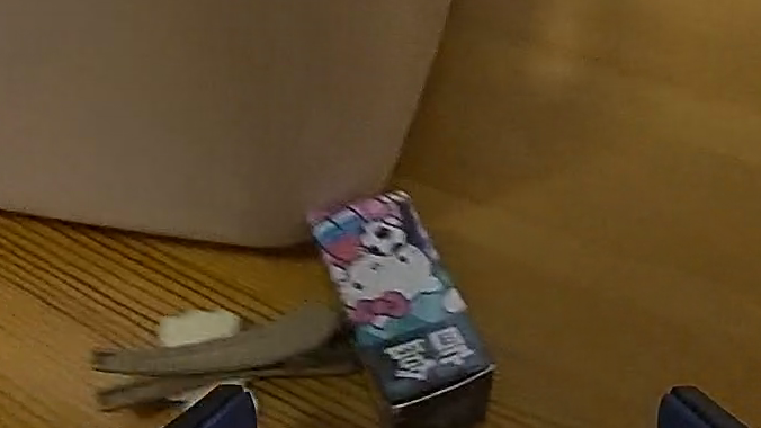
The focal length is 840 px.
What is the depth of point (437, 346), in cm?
16.7
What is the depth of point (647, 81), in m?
0.259
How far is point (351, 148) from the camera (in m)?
0.179
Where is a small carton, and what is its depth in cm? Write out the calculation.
Pixel: (427, 359)
Endpoints: (354, 335), (461, 296)
Size in the image = √((461 - 354)² + (335 - 296)²) = 114 px
Real size ≈ 2.4 cm
Distance from the camera = focal length × real size / size in the image = 840 × 2.4 / 114 = 17.7 cm
